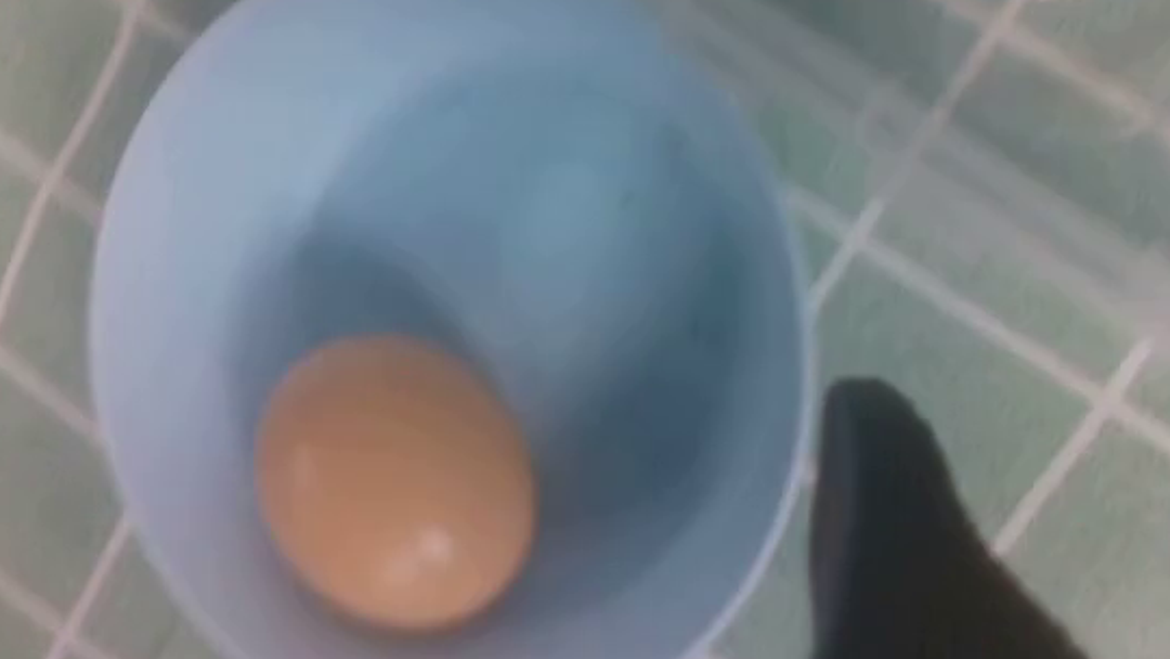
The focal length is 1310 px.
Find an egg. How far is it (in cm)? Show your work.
Location: (395, 464)
Opposite edges: (395, 337), (395, 629)
Size in pixels = 629 − 337 = 292 px
Actual size ≈ 4.9 cm
Distance = focal length × actual size / size in pixels = 1310 × 4.9 / 292 = 22.0 cm
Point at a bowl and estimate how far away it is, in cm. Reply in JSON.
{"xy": [443, 144], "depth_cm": 25.3}
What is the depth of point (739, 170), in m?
0.223
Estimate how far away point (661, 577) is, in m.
0.228
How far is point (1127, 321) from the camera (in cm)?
22.0
